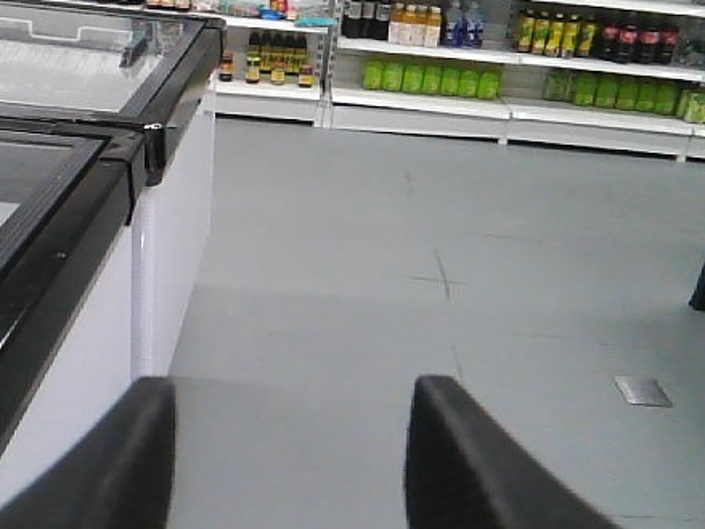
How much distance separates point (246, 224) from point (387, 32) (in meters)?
1.518

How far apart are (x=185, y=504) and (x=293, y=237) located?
4.188 ft

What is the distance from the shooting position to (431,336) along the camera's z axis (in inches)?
86.91

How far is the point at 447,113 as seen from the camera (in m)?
3.809

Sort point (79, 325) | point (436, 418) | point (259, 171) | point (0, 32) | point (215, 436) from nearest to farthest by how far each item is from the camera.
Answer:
1. point (436, 418)
2. point (79, 325)
3. point (0, 32)
4. point (215, 436)
5. point (259, 171)

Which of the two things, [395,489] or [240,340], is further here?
[240,340]

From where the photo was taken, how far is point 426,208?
9.994ft

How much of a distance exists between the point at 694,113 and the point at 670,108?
0.414ft

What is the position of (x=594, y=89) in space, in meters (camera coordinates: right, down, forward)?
(1.198, -0.871, 4.002)

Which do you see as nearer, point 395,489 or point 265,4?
point 395,489

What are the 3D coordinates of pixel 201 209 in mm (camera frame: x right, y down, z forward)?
(-317, -114, 1641)

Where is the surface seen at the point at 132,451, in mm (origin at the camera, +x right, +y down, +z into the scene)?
(-25, 21, 90)

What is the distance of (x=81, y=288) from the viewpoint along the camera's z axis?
70.7 centimetres

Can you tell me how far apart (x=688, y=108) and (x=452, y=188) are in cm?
148.5

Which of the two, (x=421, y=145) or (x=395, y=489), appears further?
(x=421, y=145)

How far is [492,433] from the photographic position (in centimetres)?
10.3

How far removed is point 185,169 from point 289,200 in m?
1.637

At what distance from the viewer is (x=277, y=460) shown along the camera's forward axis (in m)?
1.678

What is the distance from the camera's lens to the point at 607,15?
3.930 metres

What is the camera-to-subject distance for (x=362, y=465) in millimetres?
1703

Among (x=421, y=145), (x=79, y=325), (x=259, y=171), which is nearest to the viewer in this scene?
(x=79, y=325)

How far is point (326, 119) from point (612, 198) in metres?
1.348

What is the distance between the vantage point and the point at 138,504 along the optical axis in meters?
0.091
